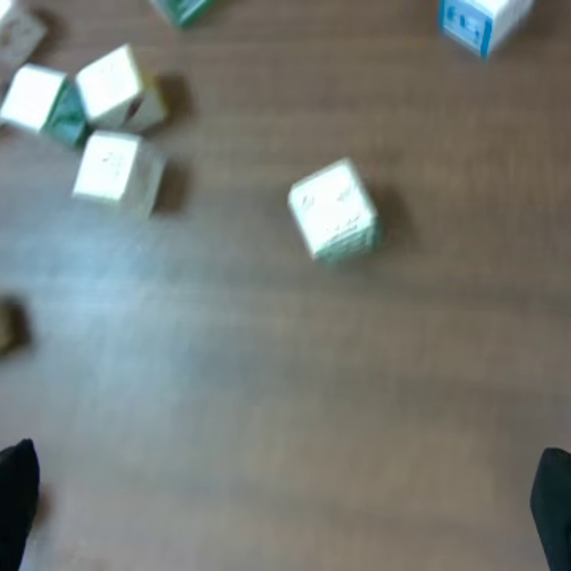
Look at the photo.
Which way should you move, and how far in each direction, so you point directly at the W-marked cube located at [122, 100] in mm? 83 mm to the left, then 48 mm up
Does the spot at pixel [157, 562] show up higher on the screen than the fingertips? no
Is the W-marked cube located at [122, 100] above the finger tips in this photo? yes
